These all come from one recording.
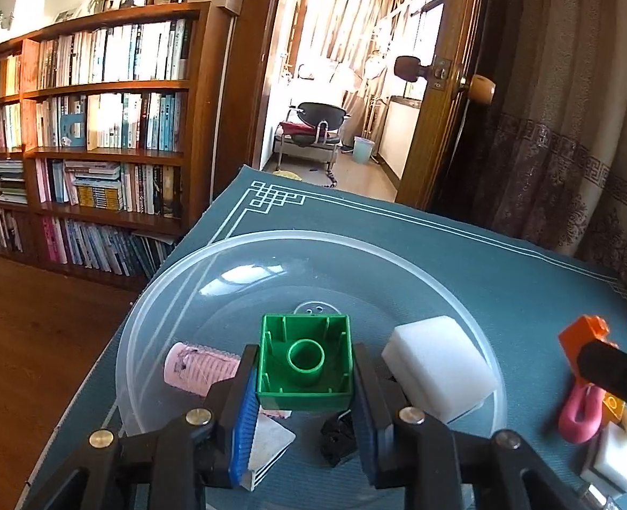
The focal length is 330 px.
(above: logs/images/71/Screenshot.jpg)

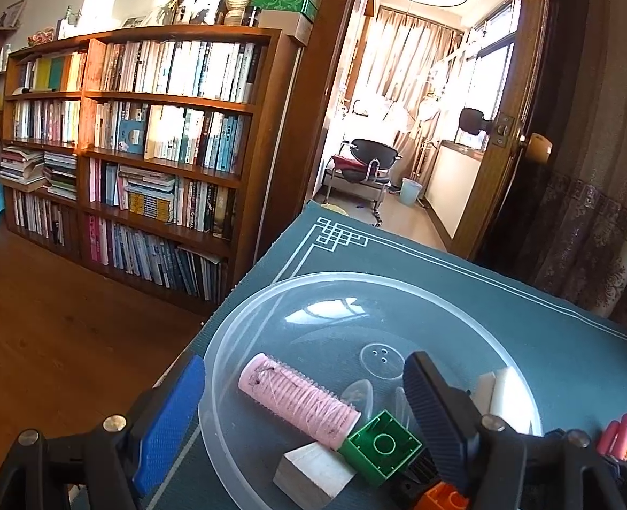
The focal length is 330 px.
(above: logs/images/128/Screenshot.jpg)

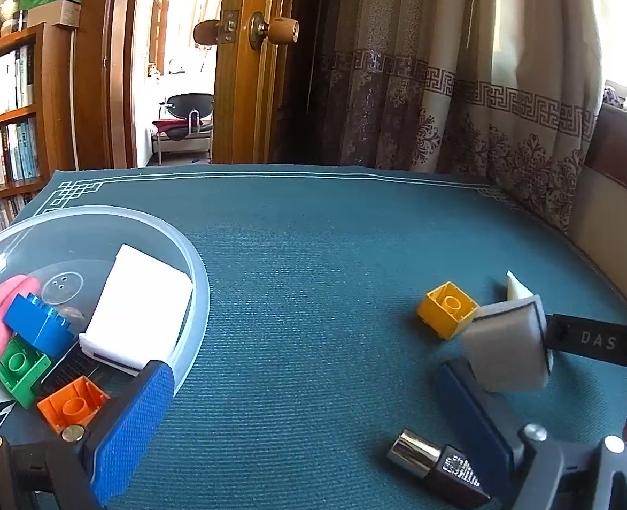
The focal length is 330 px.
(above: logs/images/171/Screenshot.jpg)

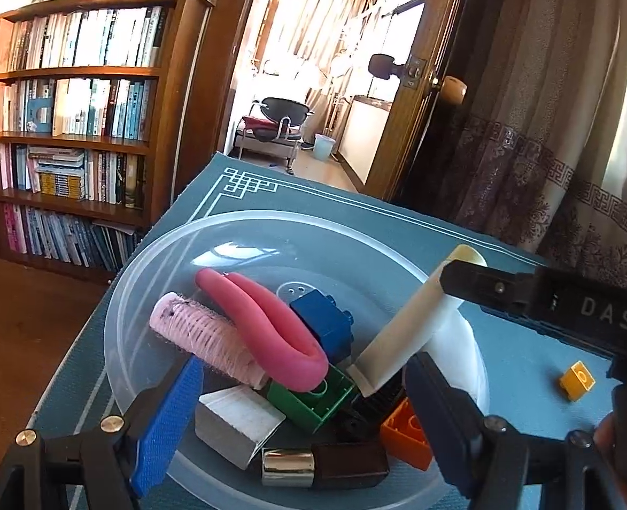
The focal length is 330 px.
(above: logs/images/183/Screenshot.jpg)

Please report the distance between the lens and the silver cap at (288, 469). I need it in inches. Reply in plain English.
4.6in from the camera.
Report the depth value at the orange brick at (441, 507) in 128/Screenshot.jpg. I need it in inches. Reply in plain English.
The depth is 4.6in.
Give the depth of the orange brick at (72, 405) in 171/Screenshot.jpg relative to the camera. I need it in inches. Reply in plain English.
Its depth is about 4.2in.
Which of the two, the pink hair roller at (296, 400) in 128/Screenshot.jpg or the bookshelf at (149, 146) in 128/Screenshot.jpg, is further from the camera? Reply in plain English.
The bookshelf lies farther out.
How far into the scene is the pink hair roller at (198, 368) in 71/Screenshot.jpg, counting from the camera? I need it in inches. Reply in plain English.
Depth: 6.1in.
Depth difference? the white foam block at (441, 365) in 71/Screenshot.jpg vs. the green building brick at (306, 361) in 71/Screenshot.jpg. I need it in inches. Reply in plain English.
1.6in, approximately.
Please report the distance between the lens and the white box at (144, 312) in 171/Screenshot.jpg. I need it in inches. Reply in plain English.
The white box at (144, 312) in 171/Screenshot.jpg sits about 5.5in away.
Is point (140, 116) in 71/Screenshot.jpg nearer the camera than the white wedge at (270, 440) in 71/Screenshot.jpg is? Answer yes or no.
No
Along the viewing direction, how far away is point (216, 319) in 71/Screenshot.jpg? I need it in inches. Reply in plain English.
Approximately 8.4in.
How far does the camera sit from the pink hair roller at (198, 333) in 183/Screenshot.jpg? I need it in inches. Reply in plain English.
Approximately 6.1in.
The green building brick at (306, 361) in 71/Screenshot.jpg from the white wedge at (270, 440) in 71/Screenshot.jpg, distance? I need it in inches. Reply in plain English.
Roughly 2.2in.
